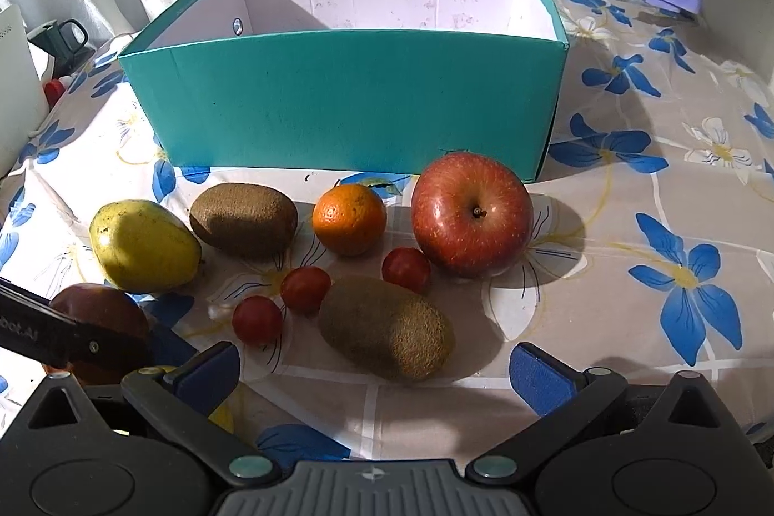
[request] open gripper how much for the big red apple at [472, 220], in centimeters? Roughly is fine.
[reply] 6
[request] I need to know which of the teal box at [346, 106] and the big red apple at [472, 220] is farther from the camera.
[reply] teal box
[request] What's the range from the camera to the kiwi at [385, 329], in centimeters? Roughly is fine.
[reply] 19
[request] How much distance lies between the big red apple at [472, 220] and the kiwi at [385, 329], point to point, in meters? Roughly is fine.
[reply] 0.07
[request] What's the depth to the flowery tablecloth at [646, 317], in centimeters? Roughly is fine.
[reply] 21
